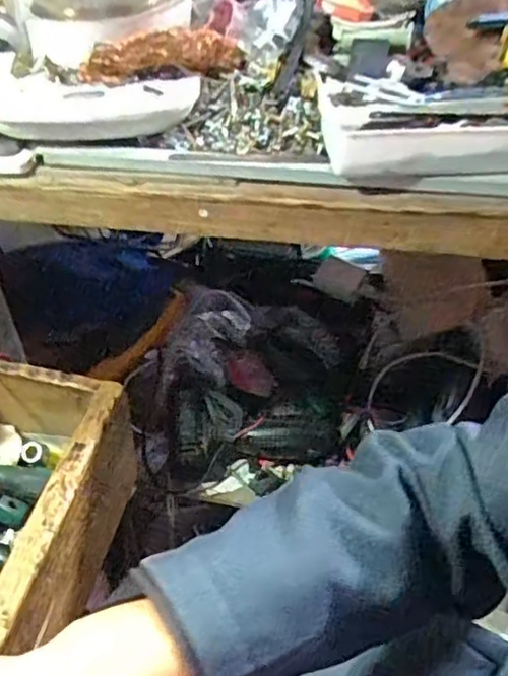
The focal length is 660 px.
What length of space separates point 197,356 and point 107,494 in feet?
0.647

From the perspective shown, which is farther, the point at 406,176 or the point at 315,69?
the point at 315,69

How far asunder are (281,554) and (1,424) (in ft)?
0.957

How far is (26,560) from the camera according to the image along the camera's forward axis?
357mm

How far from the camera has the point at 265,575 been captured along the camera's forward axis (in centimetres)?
31.4

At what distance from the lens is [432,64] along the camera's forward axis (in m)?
0.502

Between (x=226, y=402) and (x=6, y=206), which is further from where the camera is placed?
(x=226, y=402)

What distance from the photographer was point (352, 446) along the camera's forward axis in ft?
2.476

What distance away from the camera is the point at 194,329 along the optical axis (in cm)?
80.0

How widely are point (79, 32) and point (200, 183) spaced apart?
16.0cm

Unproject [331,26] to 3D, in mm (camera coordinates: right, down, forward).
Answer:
(52, -226, 550)

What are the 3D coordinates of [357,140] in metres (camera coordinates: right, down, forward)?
(0.058, -0.116, 0.439)

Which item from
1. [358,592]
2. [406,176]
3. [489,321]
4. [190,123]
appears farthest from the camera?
[489,321]

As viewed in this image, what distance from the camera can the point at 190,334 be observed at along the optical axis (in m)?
0.798

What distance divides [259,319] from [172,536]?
0.920ft

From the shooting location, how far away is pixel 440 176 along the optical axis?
0.457 m

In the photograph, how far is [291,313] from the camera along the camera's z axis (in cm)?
82.6

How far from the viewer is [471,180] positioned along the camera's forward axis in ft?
1.504

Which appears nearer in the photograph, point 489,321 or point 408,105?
point 408,105

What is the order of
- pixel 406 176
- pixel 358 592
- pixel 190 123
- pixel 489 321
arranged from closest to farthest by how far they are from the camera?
pixel 358 592 → pixel 406 176 → pixel 190 123 → pixel 489 321

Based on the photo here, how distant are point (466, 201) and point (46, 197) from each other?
11.41 inches

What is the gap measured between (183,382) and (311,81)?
1.219 feet

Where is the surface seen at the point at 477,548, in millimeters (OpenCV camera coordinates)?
(107, 105, 330)
